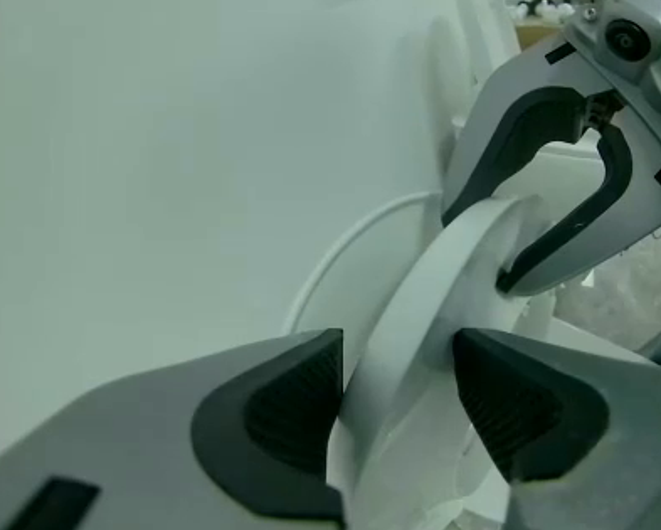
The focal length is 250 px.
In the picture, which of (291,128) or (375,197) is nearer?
(291,128)

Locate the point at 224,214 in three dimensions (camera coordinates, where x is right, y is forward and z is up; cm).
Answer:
(-16.2, 38.8, 7.0)

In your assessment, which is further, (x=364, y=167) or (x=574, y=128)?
(x=364, y=167)

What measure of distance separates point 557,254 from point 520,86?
0.082m

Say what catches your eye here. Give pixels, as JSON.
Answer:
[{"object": "seat", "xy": [424, 308]}]

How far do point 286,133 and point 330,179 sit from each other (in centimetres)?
13.3

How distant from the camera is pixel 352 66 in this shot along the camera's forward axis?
43.4 cm

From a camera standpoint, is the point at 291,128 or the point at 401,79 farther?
the point at 401,79

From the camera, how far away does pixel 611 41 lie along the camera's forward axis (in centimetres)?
3.0

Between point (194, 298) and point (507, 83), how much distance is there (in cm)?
44.4

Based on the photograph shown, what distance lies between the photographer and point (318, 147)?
18.14 inches

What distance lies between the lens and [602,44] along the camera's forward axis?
3.4 cm

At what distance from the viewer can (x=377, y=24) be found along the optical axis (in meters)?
0.424

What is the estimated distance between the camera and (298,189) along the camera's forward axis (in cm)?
46.1

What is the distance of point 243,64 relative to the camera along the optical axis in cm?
31.2

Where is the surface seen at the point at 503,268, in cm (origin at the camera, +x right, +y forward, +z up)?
(8.2, 10.5, -0.5)

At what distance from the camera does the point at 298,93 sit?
39.0 cm

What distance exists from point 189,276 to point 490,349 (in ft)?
1.303
